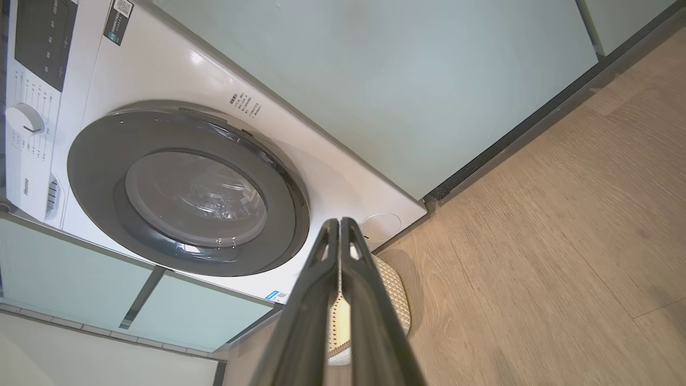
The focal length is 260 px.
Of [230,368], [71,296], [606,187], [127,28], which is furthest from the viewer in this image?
[230,368]

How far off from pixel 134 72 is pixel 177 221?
1.240 feet

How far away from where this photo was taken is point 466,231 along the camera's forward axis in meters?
0.581

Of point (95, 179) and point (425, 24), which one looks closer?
point (425, 24)

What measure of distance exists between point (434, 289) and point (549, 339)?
0.715ft

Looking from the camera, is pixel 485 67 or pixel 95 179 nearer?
pixel 485 67

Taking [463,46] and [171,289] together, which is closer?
[463,46]

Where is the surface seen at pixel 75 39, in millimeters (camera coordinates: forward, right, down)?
(356, -381, -215)

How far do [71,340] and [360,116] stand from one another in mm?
1324

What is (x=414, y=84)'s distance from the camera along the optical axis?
444 millimetres

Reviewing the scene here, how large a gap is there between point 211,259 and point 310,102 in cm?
49.7

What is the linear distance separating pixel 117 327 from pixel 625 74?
1649 millimetres

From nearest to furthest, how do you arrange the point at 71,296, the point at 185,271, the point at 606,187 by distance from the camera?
1. the point at 606,187
2. the point at 185,271
3. the point at 71,296

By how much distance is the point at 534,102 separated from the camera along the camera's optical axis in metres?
0.481

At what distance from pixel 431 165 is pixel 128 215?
687 millimetres

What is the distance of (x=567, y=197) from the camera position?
0.457 metres

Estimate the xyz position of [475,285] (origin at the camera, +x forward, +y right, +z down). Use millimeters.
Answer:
(510, 262, 186)

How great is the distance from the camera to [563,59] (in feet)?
1.415

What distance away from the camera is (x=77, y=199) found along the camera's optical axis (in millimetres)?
515

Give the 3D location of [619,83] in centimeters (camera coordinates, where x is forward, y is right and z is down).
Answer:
(47.2, 52.7, -20.2)

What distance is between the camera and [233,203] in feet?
2.001

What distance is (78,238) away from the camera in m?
0.631

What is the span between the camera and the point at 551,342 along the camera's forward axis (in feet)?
1.246
